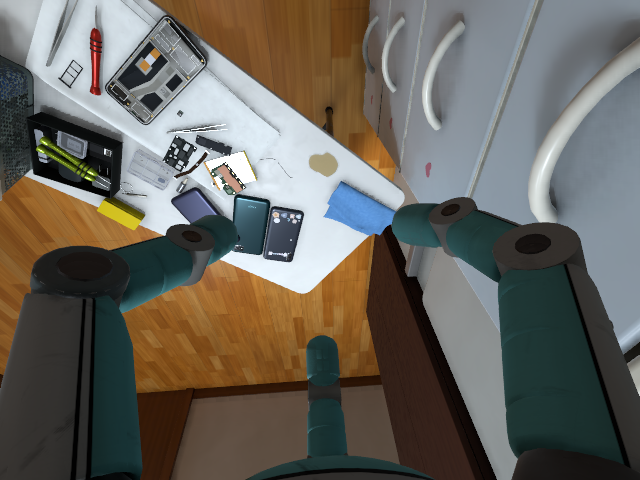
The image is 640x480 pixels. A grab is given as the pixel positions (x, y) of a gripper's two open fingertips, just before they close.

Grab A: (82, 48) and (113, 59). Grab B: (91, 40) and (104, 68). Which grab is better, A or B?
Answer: A

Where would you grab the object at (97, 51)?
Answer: [[85, 48], [111, 60]]

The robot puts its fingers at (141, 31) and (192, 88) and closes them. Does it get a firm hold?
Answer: Yes

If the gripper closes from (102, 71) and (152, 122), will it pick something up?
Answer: No

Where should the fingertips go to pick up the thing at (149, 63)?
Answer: [[126, 50], [183, 97]]

